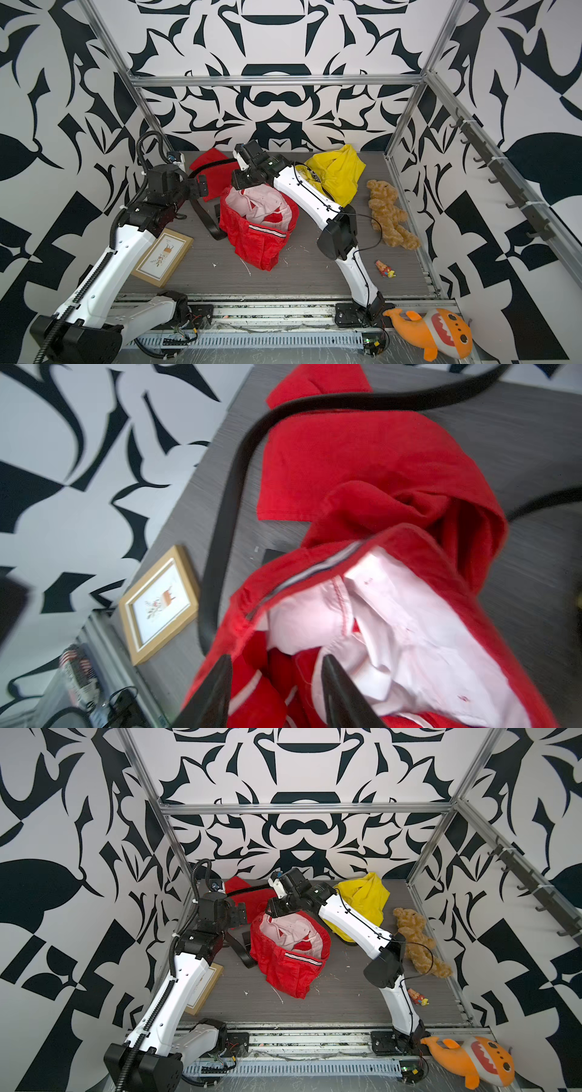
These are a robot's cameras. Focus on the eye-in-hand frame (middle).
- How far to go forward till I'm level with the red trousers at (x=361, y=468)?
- 23.3cm.
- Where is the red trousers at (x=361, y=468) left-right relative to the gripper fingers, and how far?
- Close to 10.9cm right.
